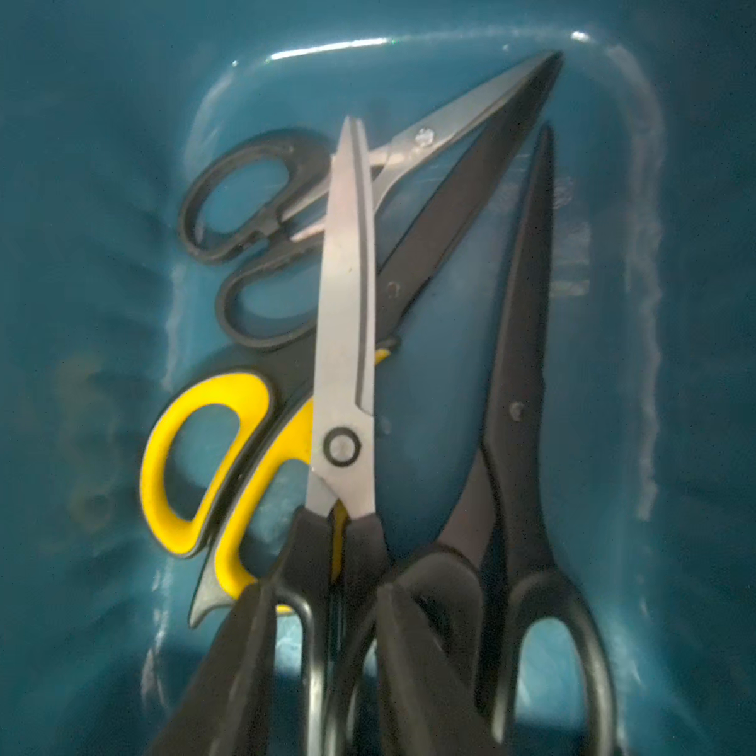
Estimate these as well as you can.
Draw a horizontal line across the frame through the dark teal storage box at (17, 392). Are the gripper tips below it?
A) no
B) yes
B

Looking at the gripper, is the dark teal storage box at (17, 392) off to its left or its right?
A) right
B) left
B

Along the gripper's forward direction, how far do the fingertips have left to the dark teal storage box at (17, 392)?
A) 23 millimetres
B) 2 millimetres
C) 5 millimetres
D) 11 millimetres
A

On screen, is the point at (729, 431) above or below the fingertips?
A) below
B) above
B

